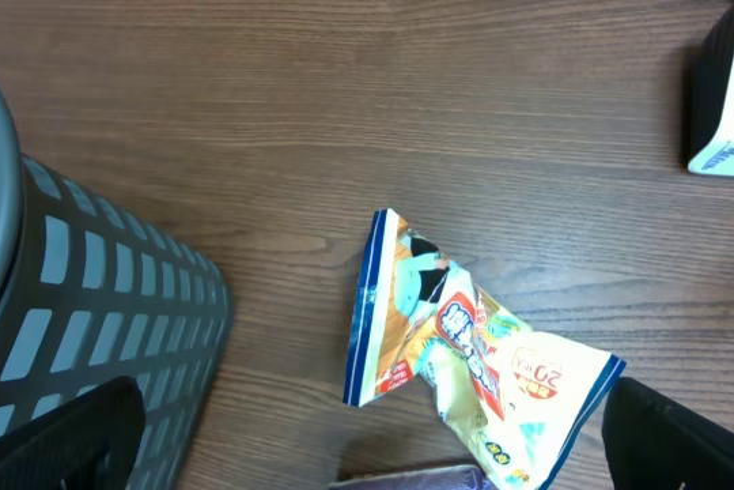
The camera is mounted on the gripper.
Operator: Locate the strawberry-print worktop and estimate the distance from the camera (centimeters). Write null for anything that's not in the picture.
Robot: null
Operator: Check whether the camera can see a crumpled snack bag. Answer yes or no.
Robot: yes
